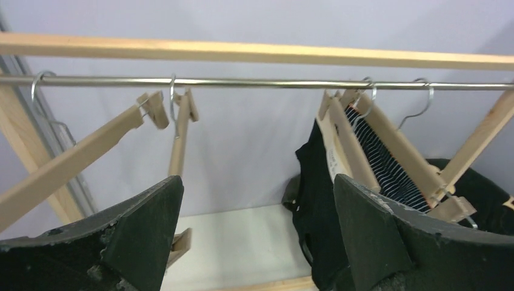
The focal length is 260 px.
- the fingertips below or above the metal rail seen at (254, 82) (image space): below
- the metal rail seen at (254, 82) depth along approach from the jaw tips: 138 mm
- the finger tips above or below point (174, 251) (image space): above
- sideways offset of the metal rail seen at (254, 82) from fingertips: left by 4 mm
